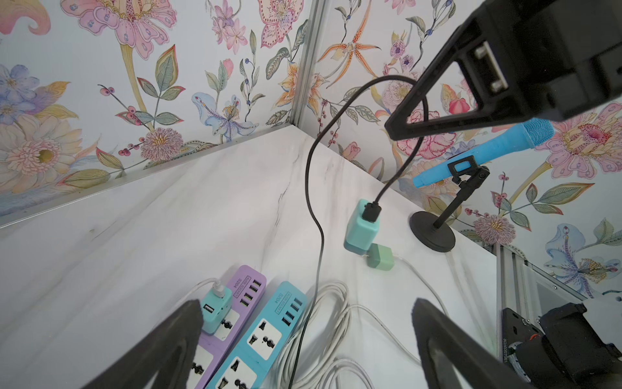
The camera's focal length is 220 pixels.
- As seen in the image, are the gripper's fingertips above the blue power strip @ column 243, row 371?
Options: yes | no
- yes
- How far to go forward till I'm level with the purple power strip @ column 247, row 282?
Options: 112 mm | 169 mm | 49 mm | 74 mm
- 169 mm
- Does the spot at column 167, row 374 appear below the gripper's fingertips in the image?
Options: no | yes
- yes
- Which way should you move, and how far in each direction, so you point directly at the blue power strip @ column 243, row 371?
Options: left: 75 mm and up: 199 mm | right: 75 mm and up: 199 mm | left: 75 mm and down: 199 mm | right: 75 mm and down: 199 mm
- left: 75 mm and down: 199 mm
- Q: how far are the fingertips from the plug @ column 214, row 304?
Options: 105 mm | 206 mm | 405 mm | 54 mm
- 206 mm
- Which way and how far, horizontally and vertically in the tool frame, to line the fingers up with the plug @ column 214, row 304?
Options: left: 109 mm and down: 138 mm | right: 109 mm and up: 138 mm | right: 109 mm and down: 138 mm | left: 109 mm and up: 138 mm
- left: 109 mm and down: 138 mm
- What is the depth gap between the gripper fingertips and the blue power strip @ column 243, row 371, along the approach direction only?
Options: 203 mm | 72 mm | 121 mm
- 72 mm
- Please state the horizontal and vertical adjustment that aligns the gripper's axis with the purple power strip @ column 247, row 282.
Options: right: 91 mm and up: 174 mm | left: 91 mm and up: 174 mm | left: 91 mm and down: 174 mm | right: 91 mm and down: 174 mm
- left: 91 mm and down: 174 mm
